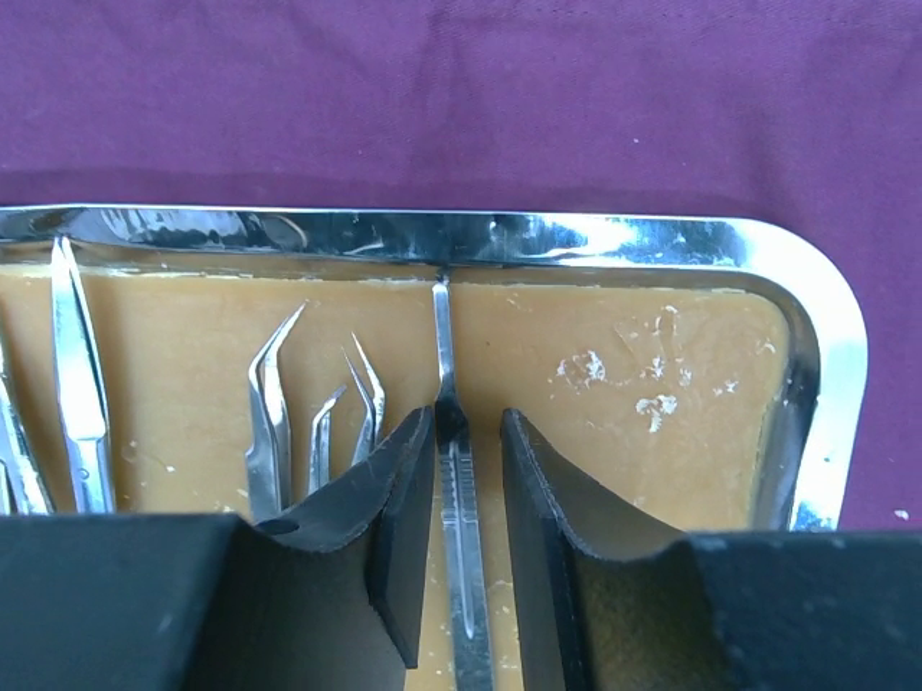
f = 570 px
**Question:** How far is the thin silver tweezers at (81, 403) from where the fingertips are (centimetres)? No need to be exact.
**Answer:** About 10 centimeters

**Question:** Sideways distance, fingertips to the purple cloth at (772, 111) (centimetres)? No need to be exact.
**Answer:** 7 centimeters to the right

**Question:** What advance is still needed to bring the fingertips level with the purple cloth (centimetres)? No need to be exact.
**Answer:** About 5 centimeters

